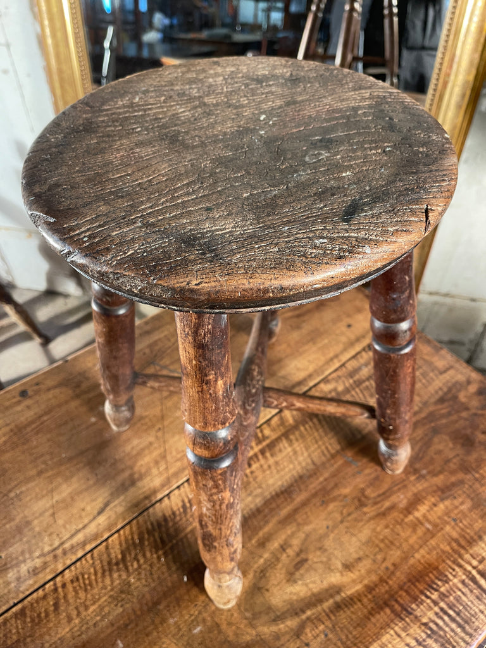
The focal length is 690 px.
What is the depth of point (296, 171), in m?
0.586
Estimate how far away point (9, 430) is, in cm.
93.3
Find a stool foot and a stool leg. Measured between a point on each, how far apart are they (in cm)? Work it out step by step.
Stool foot: pixel (223, 588), depth ≈ 73.6 cm
Stool leg: pixel (212, 450), depth ≈ 63.1 cm
Difference in the image plane ≈ 16.5 cm
Depth difference = 73.6 − 63.1 = 10.5 cm
Distance = √(difference in the image plane² + depth difference²) = √(16.5² + 10.5²) = 19.6 cm
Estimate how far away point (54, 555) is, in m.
0.799
